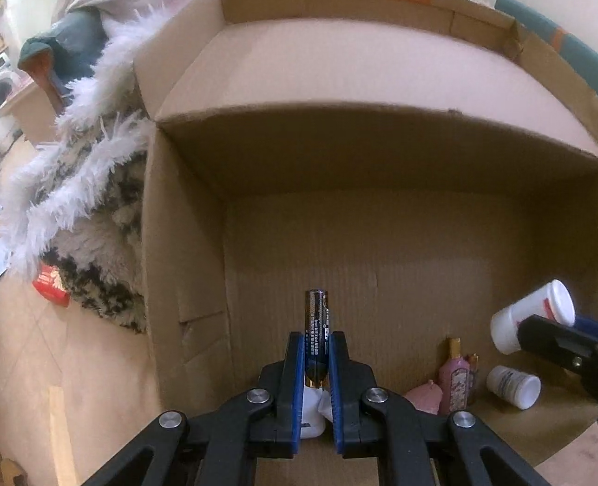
The camera sees the pink perfume bottle at x=457, y=378 at a depth of 16.8 centimetres.
The camera sees the open cardboard box at x=412, y=143 at a depth of 12.6 centimetres.
The camera sees the shaggy rug at x=101, y=246 at a depth of 16.6 centimetres.
The camera sees the point at x=83, y=264 at a depth of 16.2 centimetres.
The camera sees the point at x=463, y=126 at a depth of 10.4 centimetres.
The camera sees the point at x=118, y=152 at a depth of 15.5 centimetres.
The point at x=275, y=36 has a depth from the camera of 14.9 centimetres.
